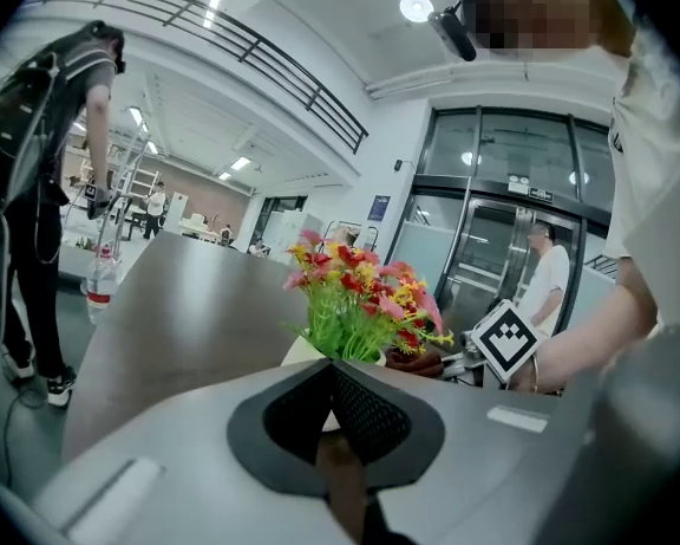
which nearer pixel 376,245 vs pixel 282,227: pixel 376,245
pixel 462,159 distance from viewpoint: 2.47 m
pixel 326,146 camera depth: 2.60 m
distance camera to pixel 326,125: 2.66 m
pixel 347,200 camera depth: 3.36 m
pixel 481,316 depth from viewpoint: 1.99 m
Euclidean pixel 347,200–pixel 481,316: 2.96 m
